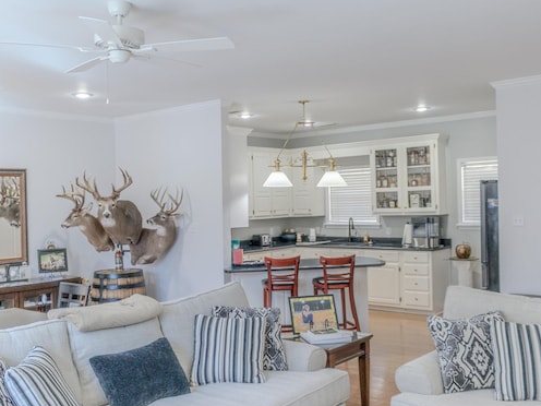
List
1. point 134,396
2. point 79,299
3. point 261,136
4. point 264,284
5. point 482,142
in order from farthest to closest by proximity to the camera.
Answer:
1. point 261,136
2. point 482,142
3. point 264,284
4. point 79,299
5. point 134,396

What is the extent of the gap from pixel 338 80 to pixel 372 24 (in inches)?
60.7

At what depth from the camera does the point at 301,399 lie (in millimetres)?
3072

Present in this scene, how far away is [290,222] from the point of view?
30.1 ft

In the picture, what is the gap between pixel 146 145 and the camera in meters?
6.48

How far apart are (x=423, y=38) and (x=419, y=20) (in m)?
0.41

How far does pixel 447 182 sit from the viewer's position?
25.0 ft

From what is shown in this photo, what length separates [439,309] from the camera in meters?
7.39

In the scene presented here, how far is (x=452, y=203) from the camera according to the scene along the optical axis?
7620 mm

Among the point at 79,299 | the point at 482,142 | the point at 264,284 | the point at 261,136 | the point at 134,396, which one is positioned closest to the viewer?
the point at 134,396

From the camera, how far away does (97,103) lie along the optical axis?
577 cm

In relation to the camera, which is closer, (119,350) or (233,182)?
(119,350)

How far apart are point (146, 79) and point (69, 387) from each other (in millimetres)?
2830

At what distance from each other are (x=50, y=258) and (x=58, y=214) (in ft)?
1.73

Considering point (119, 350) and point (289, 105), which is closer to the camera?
point (119, 350)

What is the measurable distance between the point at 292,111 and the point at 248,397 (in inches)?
170

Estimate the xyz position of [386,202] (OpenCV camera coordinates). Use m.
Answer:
(1.62, -0.01, 7.97)

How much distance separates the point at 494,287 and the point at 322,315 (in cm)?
397

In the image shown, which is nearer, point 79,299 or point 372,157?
point 79,299

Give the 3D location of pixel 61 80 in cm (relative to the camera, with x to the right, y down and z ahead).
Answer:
(-175, -103, 463)

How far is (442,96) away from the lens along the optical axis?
19.8 feet

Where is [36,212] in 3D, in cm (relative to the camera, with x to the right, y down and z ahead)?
(-256, 10, 604)

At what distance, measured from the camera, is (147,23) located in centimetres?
328
